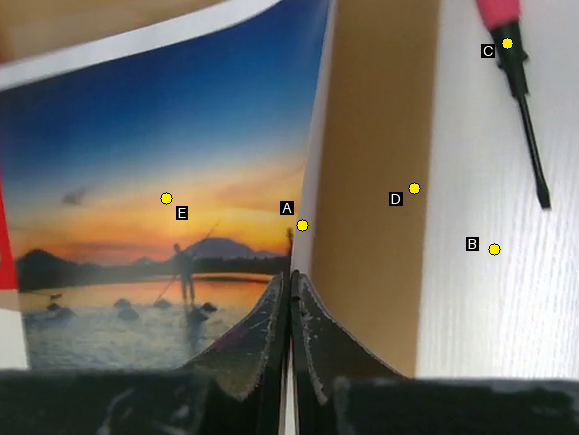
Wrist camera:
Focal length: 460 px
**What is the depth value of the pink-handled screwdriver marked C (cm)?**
~24.7 centimetres

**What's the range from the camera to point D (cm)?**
~28.6 centimetres

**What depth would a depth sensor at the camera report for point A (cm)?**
~31.5 centimetres

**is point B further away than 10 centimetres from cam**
yes

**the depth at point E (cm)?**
~34.7 centimetres

